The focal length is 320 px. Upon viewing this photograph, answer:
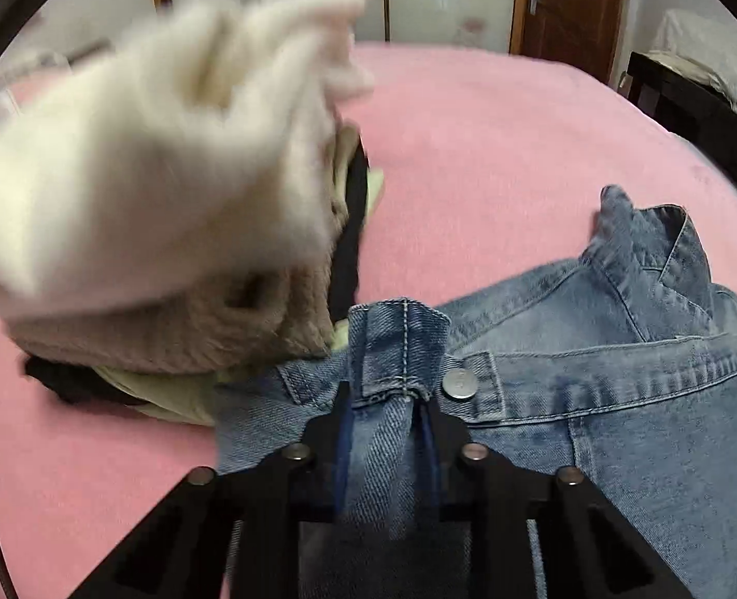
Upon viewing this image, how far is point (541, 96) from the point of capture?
45.0cm

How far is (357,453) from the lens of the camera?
99 mm

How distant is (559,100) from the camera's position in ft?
1.449

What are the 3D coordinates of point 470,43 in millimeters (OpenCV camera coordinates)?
(551, -1446, 1294)

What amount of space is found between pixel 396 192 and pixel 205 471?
0.242 m

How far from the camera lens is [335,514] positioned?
6.0 cm

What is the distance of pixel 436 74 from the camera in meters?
0.535

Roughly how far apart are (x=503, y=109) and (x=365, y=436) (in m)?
0.477

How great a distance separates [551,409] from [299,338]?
0.115m

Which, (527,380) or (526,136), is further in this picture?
(526,136)

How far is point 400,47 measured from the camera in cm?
84.4

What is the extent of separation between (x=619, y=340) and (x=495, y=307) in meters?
0.079

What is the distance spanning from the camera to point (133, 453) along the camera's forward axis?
130mm

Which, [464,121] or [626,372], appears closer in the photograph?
[626,372]

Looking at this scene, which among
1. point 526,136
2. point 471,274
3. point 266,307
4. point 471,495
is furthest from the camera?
point 526,136

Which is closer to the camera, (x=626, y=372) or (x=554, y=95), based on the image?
(x=626, y=372)

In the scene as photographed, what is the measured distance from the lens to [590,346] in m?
0.139

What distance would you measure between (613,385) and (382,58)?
2.990 feet

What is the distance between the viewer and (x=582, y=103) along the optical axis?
442 millimetres

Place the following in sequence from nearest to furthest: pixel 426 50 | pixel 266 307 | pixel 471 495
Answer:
pixel 471 495, pixel 266 307, pixel 426 50

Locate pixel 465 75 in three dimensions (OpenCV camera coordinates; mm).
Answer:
(199, -479, 533)

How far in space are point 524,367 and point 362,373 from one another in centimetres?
7.7

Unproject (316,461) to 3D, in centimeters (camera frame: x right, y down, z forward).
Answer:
(-1.3, 4.1, 7.3)
